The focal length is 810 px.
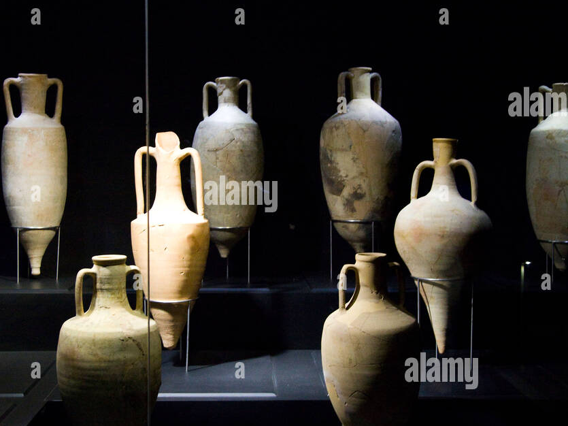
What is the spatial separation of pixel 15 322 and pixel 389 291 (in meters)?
1.44

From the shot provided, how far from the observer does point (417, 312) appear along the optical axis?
299 centimetres

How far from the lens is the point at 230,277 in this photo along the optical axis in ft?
11.9

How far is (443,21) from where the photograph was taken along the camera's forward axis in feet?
10.2

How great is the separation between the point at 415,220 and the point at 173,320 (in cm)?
104

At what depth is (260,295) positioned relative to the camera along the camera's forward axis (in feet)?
10.9

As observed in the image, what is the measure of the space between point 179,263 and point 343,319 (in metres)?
0.75

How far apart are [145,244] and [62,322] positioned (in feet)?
1.43

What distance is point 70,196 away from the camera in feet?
11.5

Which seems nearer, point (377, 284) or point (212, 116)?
point (377, 284)

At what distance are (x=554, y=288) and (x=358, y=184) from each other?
3.26 feet

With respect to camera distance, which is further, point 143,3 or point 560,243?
point 143,3

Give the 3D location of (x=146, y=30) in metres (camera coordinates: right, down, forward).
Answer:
(-0.59, -0.78, 3.45)

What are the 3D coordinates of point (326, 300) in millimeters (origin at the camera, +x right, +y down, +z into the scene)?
(170, 348, 3218)

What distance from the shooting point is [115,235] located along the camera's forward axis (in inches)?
134

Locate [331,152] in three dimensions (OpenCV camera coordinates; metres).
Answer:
(0.21, -0.26, 3.52)

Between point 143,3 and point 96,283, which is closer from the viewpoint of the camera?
point 96,283

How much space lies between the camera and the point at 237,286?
342 centimetres

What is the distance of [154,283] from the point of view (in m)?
3.11

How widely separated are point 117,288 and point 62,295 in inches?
19.6

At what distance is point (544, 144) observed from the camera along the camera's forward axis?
2991mm
